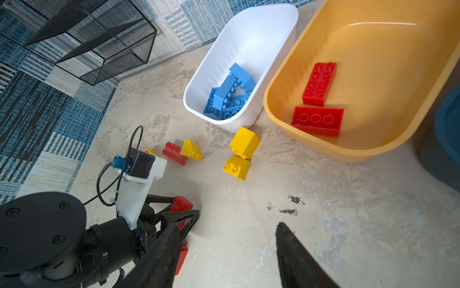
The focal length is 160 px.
To reach the white container @ (254,42), which way would the yellow-orange container @ (392,42) need to slide across the image, right or left?
Options: left | right
Answer: left
Without moving the red lego @ (315,92), would the gripper need to be moved left to get in line with it?
Options: No | Yes
Answer: No
depth check: moving the red lego @ (315,92) to the white container @ (254,42), does it go closer to the camera or farther from it?
Options: farther | closer
Answer: farther
When the blue brick @ (226,90) is moved to the white container @ (254,42), is the motion up or down in the image?
Options: up | down
Answer: up
Seen from the wrist camera, is moving the yellow-orange container @ (392,42) toward the blue brick @ (226,90) a move to the right or to the left?
Options: right | left
Answer: left
With respect to the camera, is the yellow-orange container @ (392,42) moved farther or closer when it's brought to the white container @ (254,42)?
Options: farther | closer
Answer: farther
